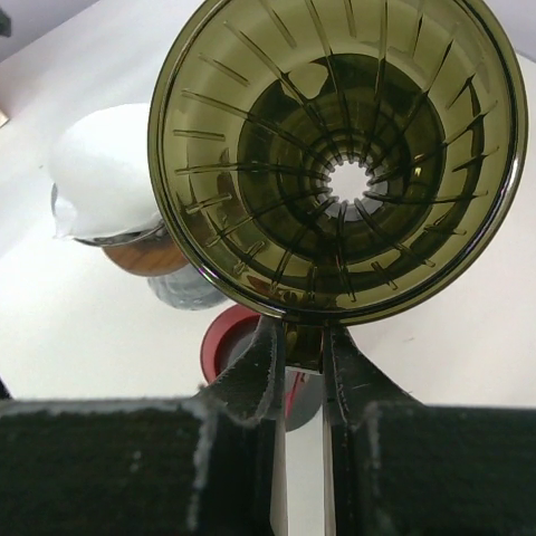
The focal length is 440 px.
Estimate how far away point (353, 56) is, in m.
0.156
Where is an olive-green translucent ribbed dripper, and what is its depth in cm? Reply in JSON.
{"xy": [277, 92], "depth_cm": 16.5}
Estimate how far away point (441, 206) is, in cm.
15.3
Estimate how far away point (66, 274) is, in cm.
47.7
